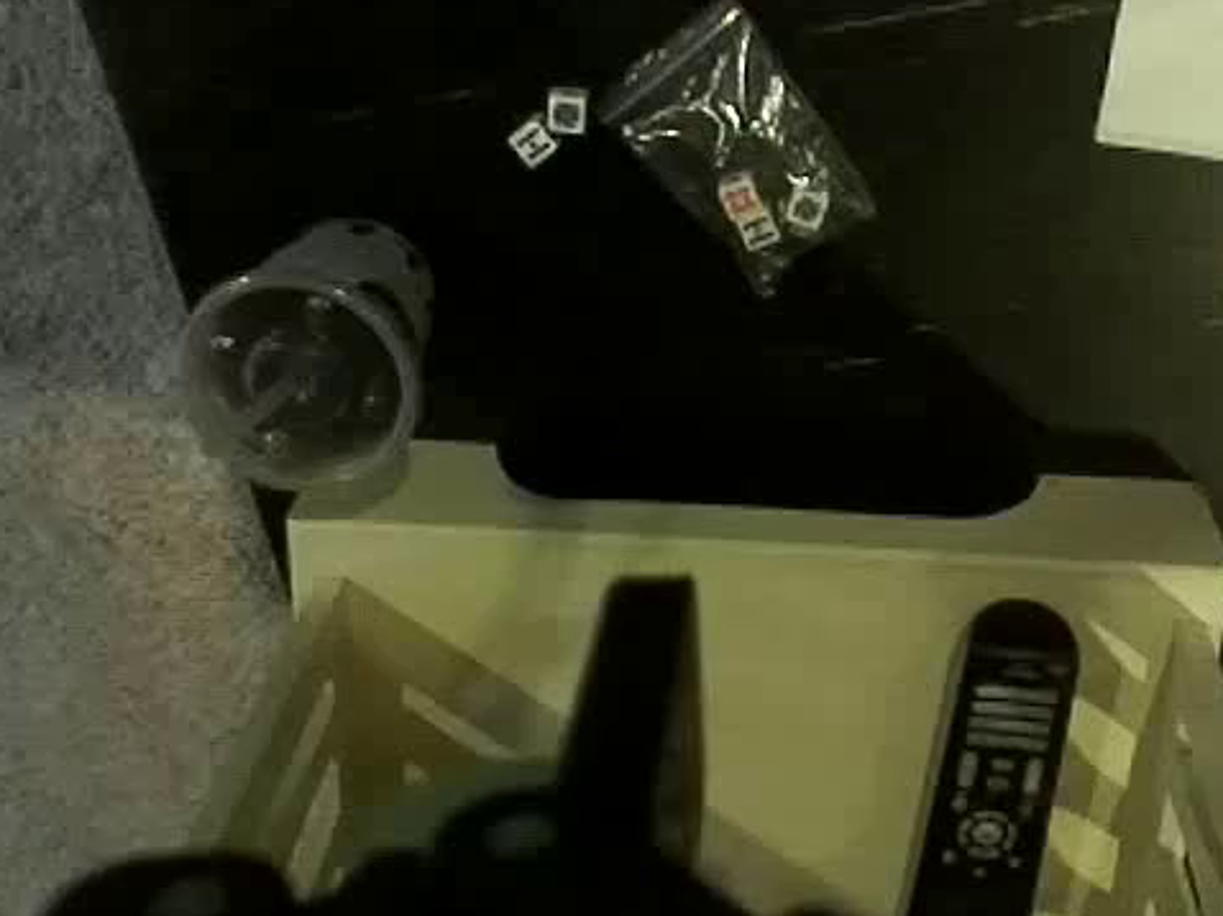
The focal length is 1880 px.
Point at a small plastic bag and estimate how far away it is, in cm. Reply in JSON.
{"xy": [712, 118], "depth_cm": 82.5}
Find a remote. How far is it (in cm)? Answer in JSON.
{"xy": [1009, 707], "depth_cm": 82.2}
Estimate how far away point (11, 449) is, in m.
1.36
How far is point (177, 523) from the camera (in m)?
1.39
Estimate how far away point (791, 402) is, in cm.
88.3
